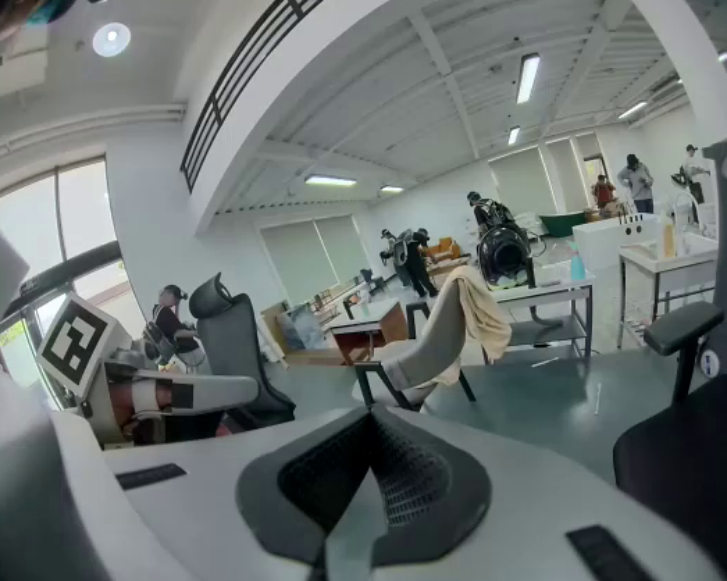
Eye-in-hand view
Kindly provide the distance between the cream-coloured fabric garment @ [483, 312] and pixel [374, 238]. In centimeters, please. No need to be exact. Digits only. 663
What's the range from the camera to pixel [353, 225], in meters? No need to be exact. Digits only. 6.24
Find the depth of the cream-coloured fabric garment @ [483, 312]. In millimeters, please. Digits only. 572
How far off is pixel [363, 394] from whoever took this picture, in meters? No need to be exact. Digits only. 0.71
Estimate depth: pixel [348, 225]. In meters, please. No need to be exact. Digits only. 6.07
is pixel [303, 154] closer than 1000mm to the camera no
